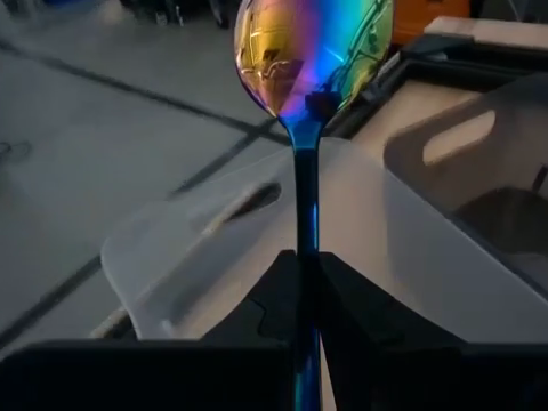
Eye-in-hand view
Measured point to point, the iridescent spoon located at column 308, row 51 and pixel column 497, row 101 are 0.18 m apart.
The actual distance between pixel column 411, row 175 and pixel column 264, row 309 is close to 0.17 m.
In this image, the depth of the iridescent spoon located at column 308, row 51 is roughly 0.09 m.
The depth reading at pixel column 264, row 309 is 0.07 m.
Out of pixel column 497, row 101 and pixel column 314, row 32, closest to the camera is pixel column 314, row 32.
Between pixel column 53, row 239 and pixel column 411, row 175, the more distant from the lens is pixel column 53, row 239.
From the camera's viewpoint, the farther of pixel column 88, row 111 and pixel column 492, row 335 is pixel column 88, row 111.
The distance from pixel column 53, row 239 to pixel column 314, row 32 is 1.76 m.
